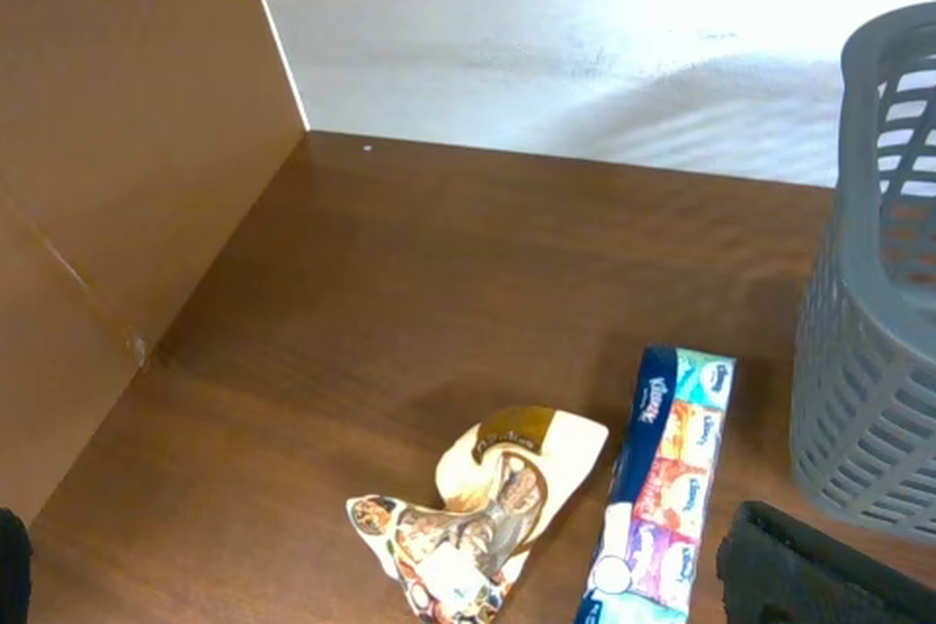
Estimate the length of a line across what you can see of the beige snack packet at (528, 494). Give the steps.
Real span ≈ 20.0 cm
Opposite edges: (400, 583), (604, 442)
Span in pixels = √((604 - 400)² + (583 - 442)²) = 248 px
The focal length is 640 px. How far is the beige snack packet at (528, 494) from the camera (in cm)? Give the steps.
Distance = focal length · real span / span in pixels = 640 · 20.0 / 248 = 51.6 cm
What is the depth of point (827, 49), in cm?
58.4
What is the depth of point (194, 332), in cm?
73.5
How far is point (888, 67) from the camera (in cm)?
42.3
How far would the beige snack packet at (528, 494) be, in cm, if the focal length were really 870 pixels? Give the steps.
Distance = focal length · real span / span in pixels = 870 · 20.0 / 248 = 70.2 cm
